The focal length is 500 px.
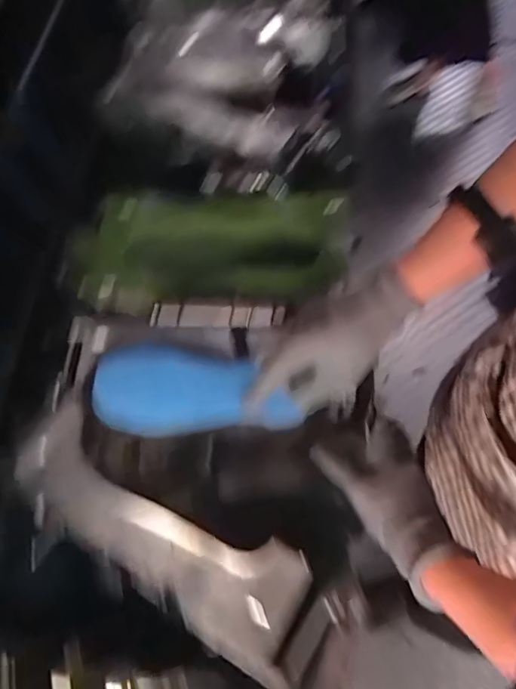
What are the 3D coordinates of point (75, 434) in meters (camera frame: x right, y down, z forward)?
(-0.200, 0.099, 0.544)

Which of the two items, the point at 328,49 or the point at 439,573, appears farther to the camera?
the point at 328,49

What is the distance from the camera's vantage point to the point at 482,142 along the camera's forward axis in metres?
2.14

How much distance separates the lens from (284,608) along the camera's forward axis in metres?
0.47

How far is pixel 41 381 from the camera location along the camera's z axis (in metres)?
0.83

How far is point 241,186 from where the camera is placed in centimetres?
70.3

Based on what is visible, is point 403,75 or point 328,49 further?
point 403,75

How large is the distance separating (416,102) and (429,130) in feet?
0.41

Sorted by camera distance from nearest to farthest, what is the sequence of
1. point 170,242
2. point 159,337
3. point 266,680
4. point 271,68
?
point 266,680 < point 159,337 < point 170,242 < point 271,68

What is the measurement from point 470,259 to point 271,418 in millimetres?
238

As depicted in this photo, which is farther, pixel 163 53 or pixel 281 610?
pixel 163 53

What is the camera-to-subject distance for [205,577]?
0.48m

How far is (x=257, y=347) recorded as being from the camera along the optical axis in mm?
590

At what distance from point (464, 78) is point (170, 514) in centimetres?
216.1

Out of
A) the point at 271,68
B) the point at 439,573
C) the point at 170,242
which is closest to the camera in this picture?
the point at 439,573

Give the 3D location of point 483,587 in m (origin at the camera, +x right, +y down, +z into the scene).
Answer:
(0.161, 0.173, 0.354)

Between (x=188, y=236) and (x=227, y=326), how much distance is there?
172mm

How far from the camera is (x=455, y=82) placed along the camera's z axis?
200.6 centimetres

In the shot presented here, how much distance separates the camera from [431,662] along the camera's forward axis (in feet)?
3.93

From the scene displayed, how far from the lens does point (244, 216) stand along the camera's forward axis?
70.6 centimetres

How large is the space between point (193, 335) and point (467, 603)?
381 mm

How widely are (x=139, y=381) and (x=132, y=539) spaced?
0.515ft

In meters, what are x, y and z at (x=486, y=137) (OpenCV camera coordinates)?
(0.989, -0.898, 2.148)
